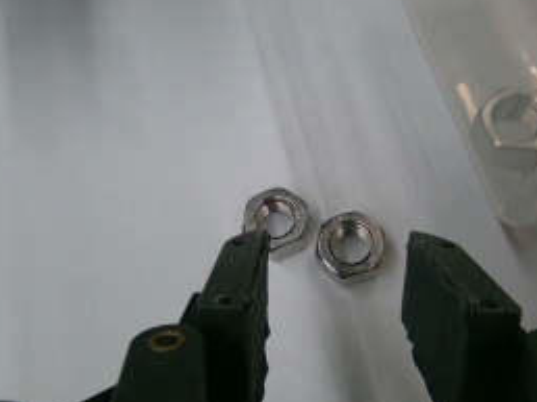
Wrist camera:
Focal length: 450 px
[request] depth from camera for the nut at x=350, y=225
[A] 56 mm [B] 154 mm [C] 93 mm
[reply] B
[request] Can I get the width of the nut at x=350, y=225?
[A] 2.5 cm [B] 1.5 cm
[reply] A
